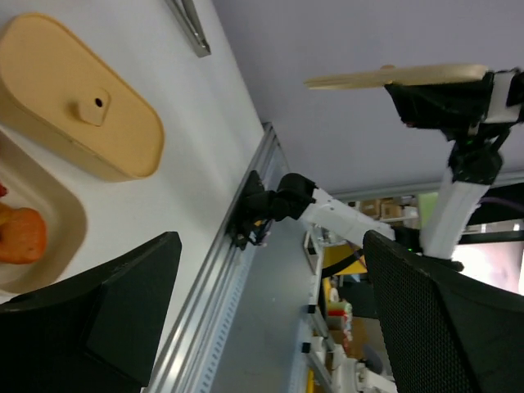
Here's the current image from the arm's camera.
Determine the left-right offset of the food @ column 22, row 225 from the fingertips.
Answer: Left by 21.2 cm
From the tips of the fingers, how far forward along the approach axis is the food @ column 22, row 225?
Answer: Approx. 7.3 cm
